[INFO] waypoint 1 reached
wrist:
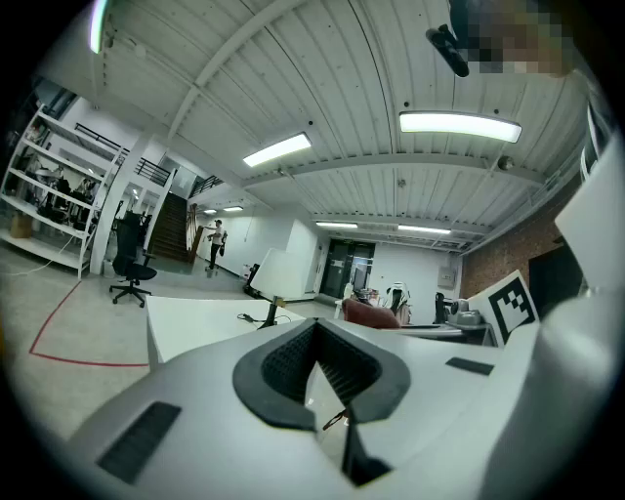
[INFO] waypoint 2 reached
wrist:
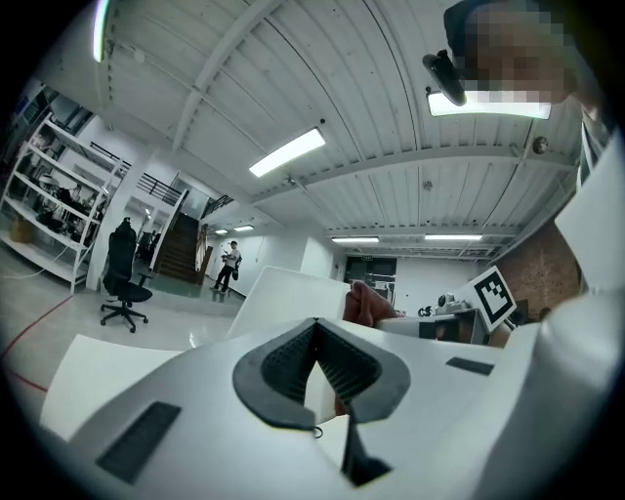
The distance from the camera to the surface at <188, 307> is 229 centimetres.
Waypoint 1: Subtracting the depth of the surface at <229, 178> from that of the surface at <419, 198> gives -58 centimetres.
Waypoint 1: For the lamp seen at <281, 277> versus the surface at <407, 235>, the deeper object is the surface at <407, 235>.
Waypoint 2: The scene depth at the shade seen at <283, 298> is 17 centimetres.
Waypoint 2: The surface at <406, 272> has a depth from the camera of 409 centimetres.
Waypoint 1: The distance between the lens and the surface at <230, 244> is 495 centimetres.
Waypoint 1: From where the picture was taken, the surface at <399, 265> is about 450 centimetres away.
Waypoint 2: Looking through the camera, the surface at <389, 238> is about 393 centimetres away.
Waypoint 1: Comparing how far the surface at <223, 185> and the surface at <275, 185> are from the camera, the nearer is the surface at <275, 185>.
